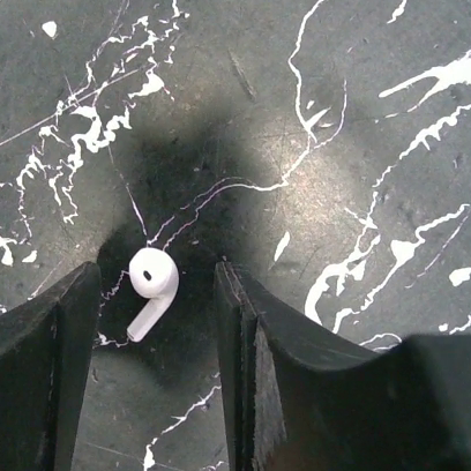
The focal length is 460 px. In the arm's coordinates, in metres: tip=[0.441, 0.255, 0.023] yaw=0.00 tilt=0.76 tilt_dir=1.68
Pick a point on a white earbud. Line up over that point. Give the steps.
White earbud: at (152, 269)
Spot straight below the gripper: (156, 270)
Offset right in the picture ~ 0.000 m
Offset up in the picture ~ 0.001 m
Picture right, in the arm's axes = (cos(yaw), sin(yaw)) = (cos(0.00), sin(0.00)) = (1.000, 0.000)
Picture up, in the arm's axes = (-sin(yaw), cos(yaw)) = (0.000, 1.000)
Move = offset right * picture right + offset up * picture up = 0.000 * (1.000, 0.000) + 0.001 * (0.000, 1.000) = (0.000, 0.001) m
Target = tip + move = (0.441, 0.255) + (0.000, 0.001) = (0.441, 0.256) m
Length of the move = sqrt(0.000**2 + 0.001**2) = 0.001 m
Lined up to begin with (within 0.02 m)? 0.001 < 0.02, so yes
